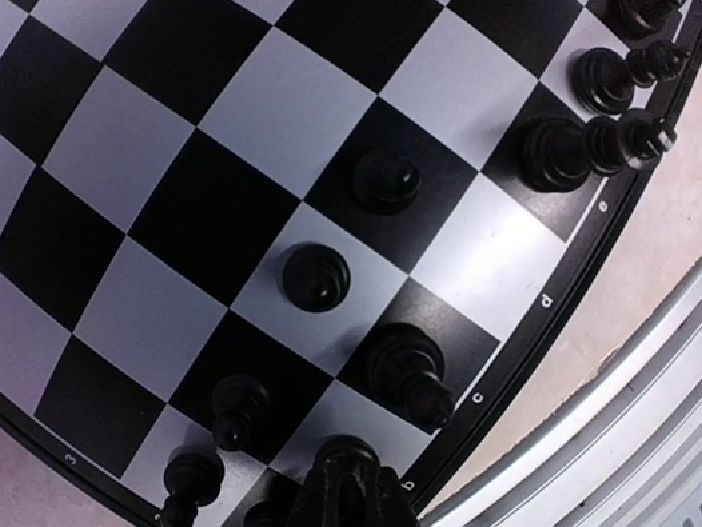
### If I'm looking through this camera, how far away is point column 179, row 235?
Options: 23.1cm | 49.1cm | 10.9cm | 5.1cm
10.9cm

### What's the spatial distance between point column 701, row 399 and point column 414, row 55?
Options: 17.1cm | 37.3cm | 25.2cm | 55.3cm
17.1cm

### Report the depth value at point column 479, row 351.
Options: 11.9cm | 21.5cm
11.9cm

